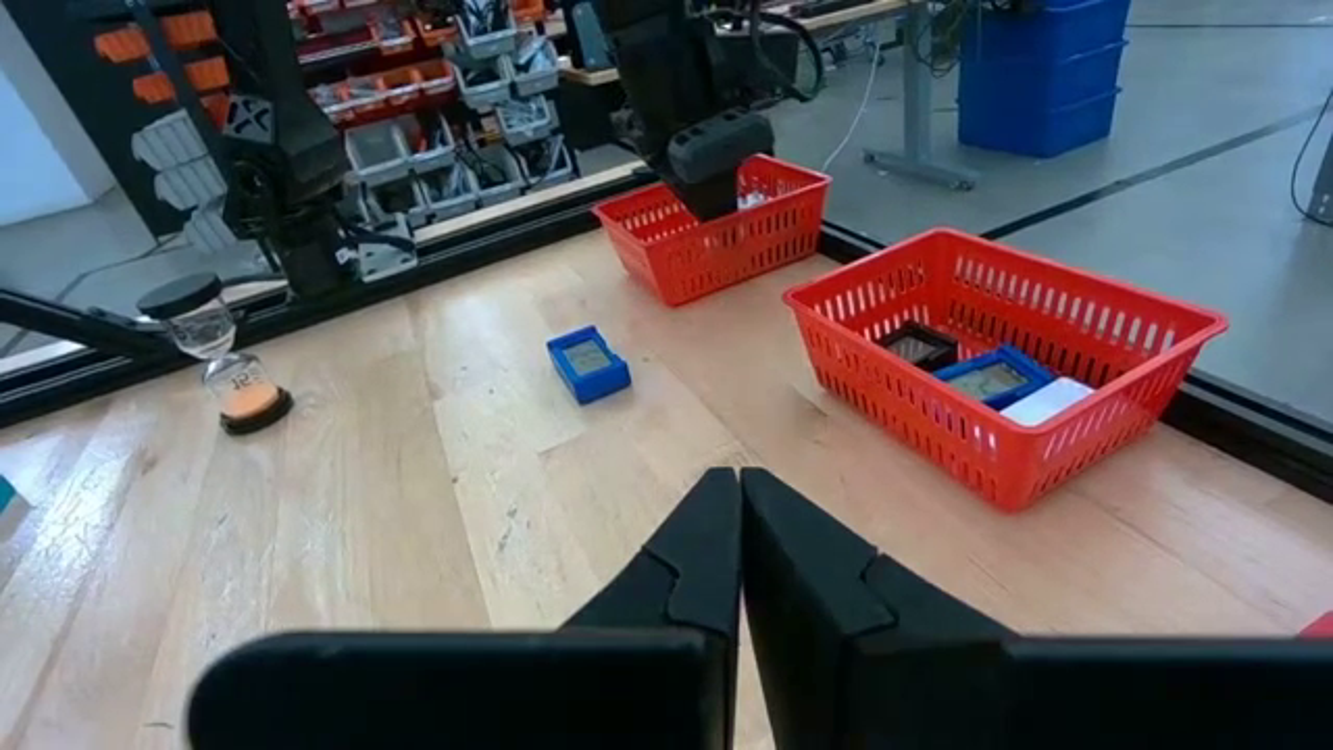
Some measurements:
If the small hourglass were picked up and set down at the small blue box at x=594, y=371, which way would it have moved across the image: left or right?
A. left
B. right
B
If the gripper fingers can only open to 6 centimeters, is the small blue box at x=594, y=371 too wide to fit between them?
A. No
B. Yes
A
